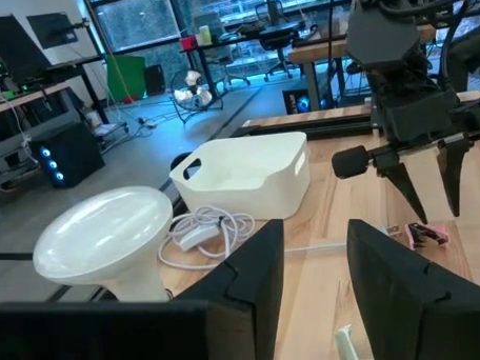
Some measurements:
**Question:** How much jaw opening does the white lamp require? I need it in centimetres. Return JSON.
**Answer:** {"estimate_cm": 8.1}

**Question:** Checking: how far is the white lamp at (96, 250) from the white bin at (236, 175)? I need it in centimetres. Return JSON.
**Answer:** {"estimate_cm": 41.1}

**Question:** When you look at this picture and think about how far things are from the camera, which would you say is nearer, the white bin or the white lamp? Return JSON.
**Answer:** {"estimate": "white lamp"}

